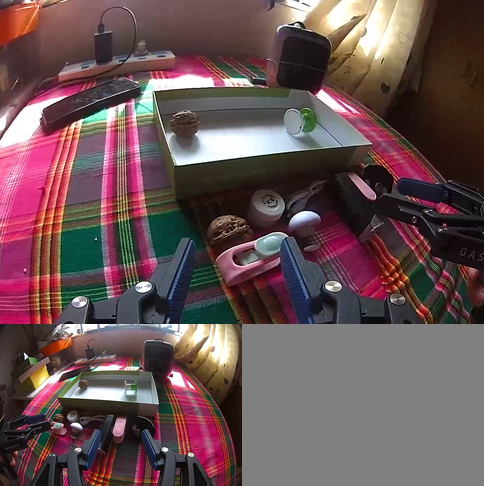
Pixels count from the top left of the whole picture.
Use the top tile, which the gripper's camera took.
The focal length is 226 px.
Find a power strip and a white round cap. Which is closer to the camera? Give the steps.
Power strip: at (116, 67), depth ≈ 35.7 cm
White round cap: at (266, 204), depth ≈ 17.0 cm
Depths: 17.0 < 35.7
Closer to the camera: white round cap
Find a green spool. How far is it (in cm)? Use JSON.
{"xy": [298, 122], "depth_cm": 26.8}
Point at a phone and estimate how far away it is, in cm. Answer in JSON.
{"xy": [90, 101], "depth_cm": 25.6}
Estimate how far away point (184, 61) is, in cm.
46.8
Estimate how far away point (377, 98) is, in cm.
82.7
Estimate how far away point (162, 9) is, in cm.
43.2
